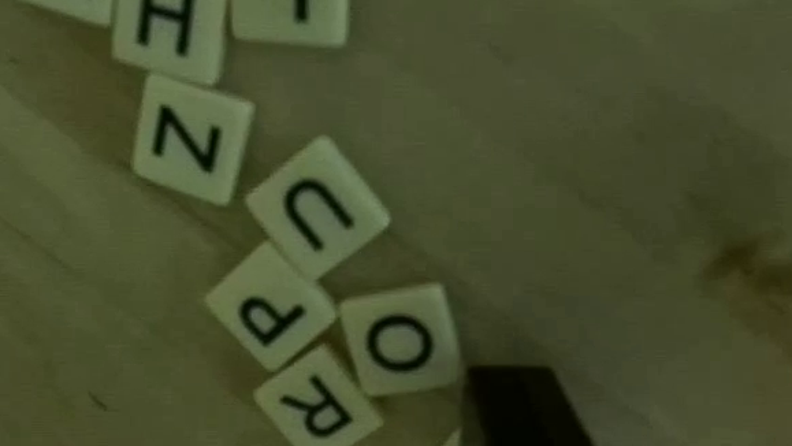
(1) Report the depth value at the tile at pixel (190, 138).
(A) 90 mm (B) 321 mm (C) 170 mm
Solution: C
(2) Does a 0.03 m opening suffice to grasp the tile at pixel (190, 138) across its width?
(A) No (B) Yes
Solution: B
